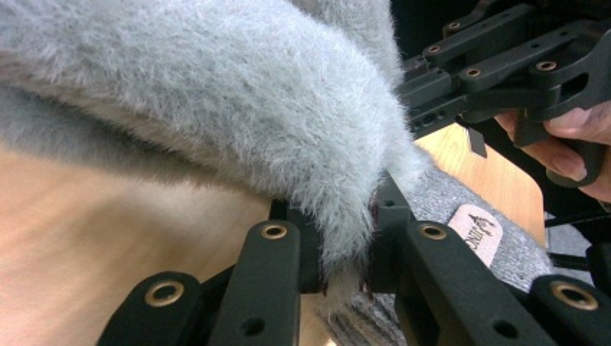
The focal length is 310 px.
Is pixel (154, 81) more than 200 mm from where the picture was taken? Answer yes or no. no
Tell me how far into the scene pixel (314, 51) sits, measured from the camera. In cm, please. 8.8 cm
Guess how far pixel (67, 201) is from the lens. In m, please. 0.174 m
